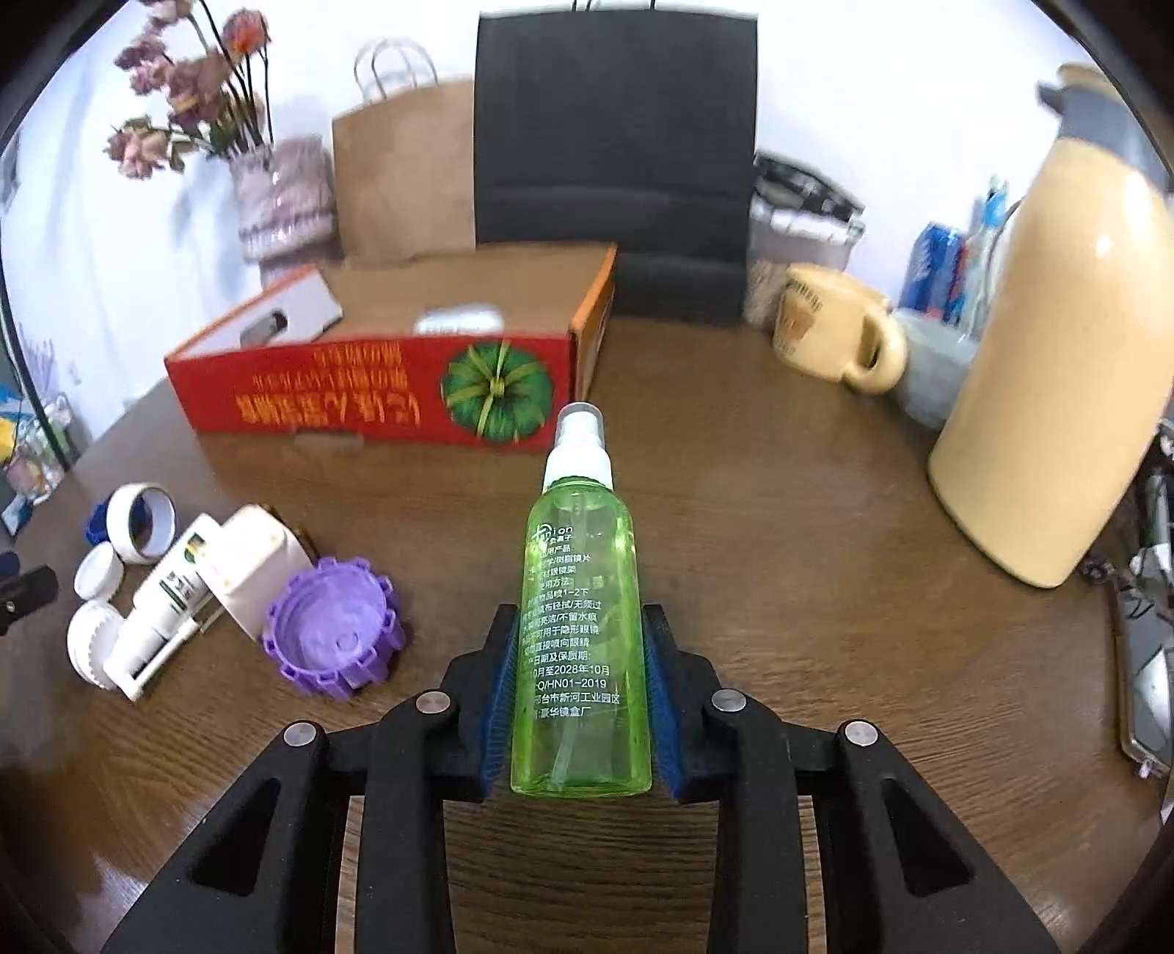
The estimated width of the green spray bottle @ 580,710 is 3 cm.
The range from the camera to the purple ridged cap @ 332,634 is 14 cm.
Between the brown paper bag @ 405,147 and the green spray bottle @ 580,710, the object deeper in the scene is the brown paper bag.
